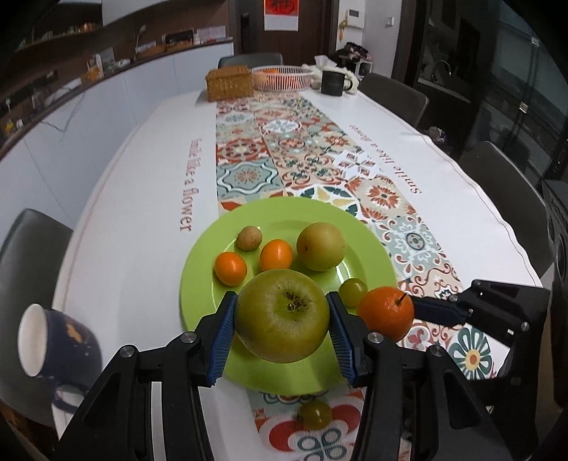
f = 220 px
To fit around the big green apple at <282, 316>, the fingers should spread 1.7 in.
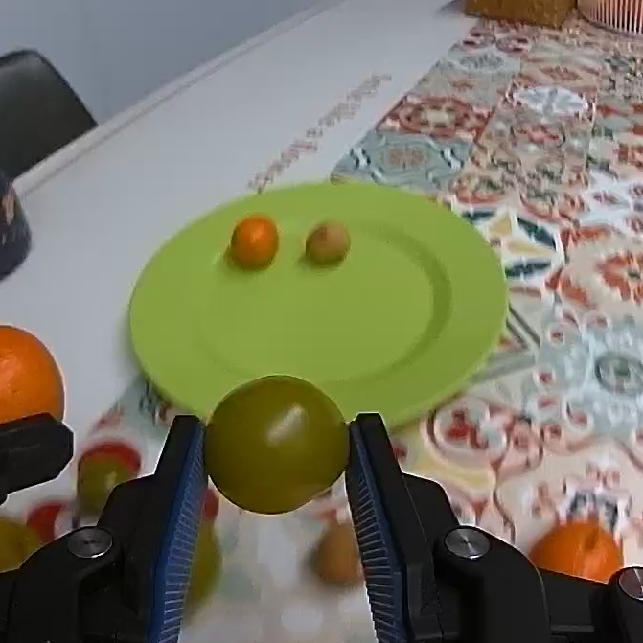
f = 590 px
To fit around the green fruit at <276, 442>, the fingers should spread 1.1 in.
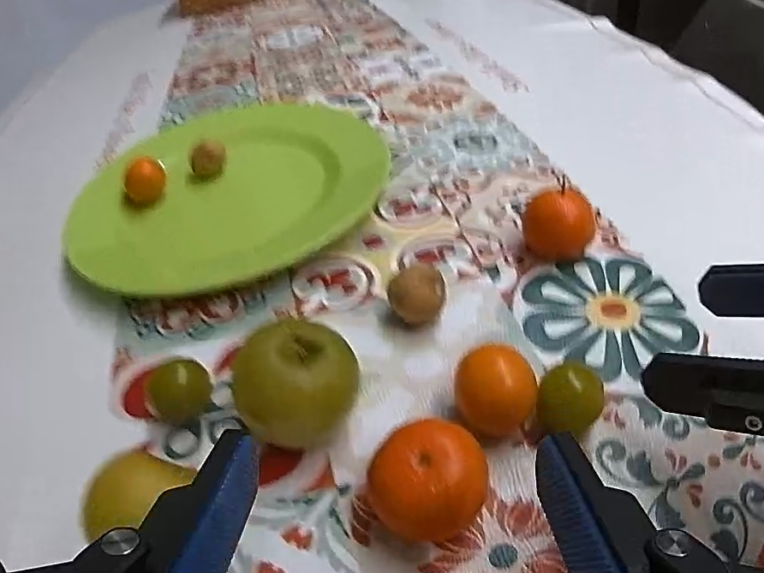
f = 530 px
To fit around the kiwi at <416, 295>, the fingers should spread 1.1 in.
